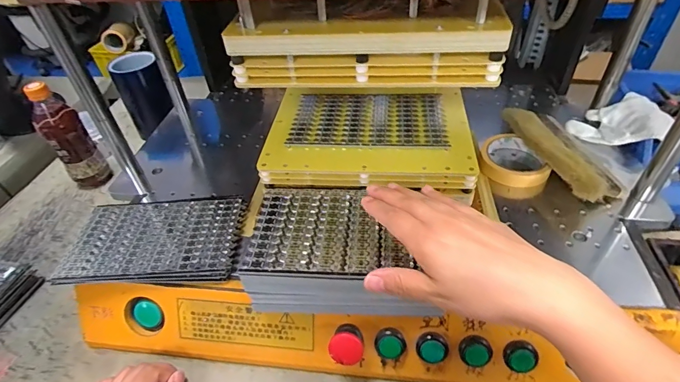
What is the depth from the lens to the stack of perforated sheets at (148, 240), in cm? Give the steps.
Opposite edges: (66, 253), (238, 245)
True size across the line of sight ~ 21.0 cm
Apparent size = sqrt((238 - 66)**2 + (253 - 245)**2) = 172 px
Focal length ~ 390 px
Depth = focal length * true size / apparent size = 390 * 21.0 / 172 = 47.6 cm
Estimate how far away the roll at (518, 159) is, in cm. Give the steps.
Opposite edges: (480, 167), (550, 167)
True size across the line of sight ~ 9.7 cm
Apparent size = 550 - 480 = 70 px
Depth = focal length * true size / apparent size = 390 * 9.7 / 70 = 54.0 cm
